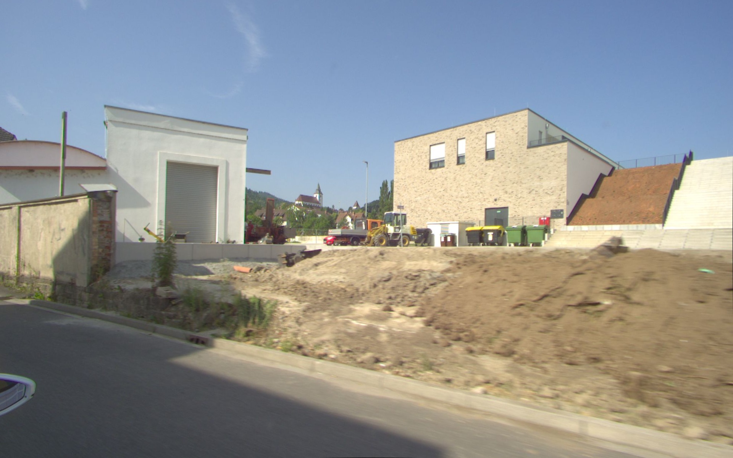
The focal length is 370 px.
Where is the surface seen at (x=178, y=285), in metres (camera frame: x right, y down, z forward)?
(-4.22, 1.06, 8.41)

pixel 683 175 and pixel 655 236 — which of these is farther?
pixel 683 175

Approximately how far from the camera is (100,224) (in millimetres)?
8840

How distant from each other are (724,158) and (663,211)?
1152 cm

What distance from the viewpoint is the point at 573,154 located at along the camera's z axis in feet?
98.3

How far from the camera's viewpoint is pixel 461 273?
7635 mm

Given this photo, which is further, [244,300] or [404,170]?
[404,170]

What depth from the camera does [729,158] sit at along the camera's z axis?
31.0m

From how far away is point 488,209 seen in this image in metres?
33.8

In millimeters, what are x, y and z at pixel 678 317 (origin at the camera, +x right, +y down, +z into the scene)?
(3596, 909, 4329)

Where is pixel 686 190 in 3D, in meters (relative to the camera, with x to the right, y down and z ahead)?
(22.59, -3.09, 26.44)

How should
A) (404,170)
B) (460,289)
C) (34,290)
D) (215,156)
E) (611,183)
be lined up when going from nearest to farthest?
(460,289)
(34,290)
(215,156)
(611,183)
(404,170)

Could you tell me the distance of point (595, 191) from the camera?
33650 mm

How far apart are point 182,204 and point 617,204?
30.4 metres

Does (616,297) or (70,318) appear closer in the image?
(616,297)

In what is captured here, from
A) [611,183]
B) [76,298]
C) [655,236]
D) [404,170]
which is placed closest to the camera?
[76,298]

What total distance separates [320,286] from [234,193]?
1303 centimetres

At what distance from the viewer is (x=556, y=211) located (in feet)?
96.6

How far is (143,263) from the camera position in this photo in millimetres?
9452

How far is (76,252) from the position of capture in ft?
30.0

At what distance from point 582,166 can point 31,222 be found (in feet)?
115

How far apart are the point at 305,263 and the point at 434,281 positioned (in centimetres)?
419

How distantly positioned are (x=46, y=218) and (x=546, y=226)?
1017 inches
